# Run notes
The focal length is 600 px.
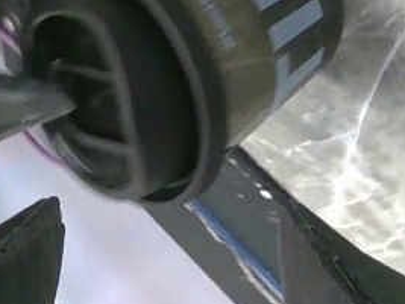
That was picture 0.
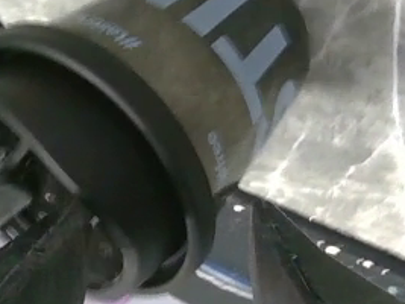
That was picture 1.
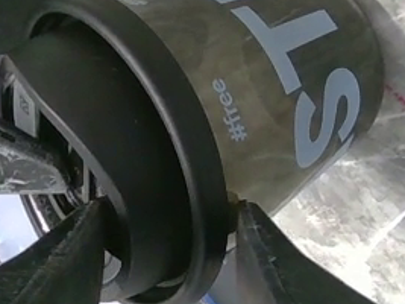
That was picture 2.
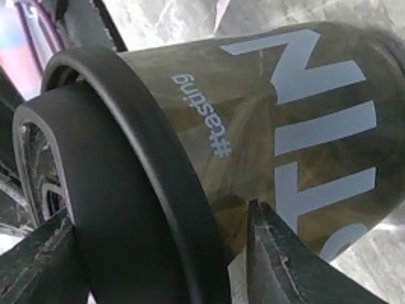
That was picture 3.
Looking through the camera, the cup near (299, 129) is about 5.7 inches away.
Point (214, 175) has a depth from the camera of 5.1 inches.
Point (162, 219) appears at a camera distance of 4.9 inches.
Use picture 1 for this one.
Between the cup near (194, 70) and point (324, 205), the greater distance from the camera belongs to point (324, 205).
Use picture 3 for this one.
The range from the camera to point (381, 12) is 7.1 inches.
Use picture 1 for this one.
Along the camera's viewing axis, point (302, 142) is 10.0 inches out.
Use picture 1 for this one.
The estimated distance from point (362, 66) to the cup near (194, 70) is 3.0 inches.
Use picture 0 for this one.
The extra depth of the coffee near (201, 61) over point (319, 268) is 2.6 inches.
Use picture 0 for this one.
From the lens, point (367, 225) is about 11.4 inches away.
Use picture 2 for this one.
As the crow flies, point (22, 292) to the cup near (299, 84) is 3.8 inches.
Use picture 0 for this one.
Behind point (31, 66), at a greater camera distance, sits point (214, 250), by 7.8 inches.
